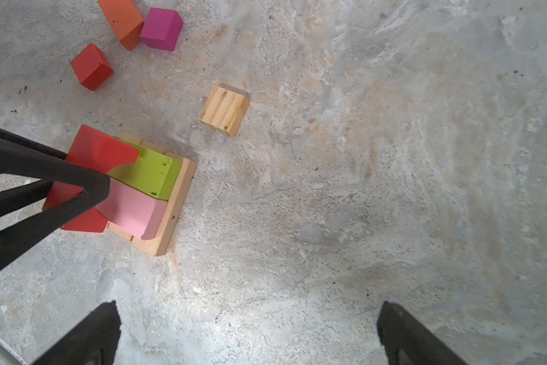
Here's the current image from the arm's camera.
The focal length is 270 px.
**Would the fingertips overshoot the level of the pink brick at (132, 210) were the gripper moved 0.3 metres forward along its axis?
A. Yes
B. No**
A

**In the frame, are the jaws right or left of the orange brick at (116, 3)?
A. left
B. right**
B

**Would a 0.3 metres advance of the gripper leave its fingertips short of the spot where they're even with the red cube at (92, 69)?
A. No
B. Yes**
A

**Where is the orange brick at (116, 3) vertically in the frame compared to the lime-green brick at (151, 175), up or down?
A. up
B. down**
A

**If the gripper moves to the left, does it get farther from the lime-green brick at (151, 175)?
A. Yes
B. No**
B

**Does the red cube at (92, 69) have to shift right to be in line with the gripper, which stays put?
A. Yes
B. No**
A

**Along the horizontal axis, is the gripper to the left of the pink brick at (132, 210)?
A. Yes
B. No**
B

**Considering the location of the pink brick at (132, 210), what displacement along the camera's left/right, up/down and forward/back would the magenta cube at (164, 23) need to reach it?
A. left by 0.009 metres, up by 0.153 metres and back by 0.045 metres
B. left by 0.009 metres, down by 0.153 metres and back by 0.045 metres**
B

